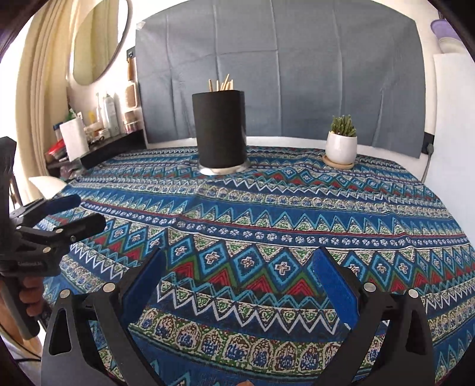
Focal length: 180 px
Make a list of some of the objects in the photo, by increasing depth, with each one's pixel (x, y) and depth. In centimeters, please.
1. patterned blue tablecloth: [239, 299], 13.7 cm
2. black cylindrical container: [219, 116], 30.9 cm
3. white potted plant: [341, 147], 34.3 cm

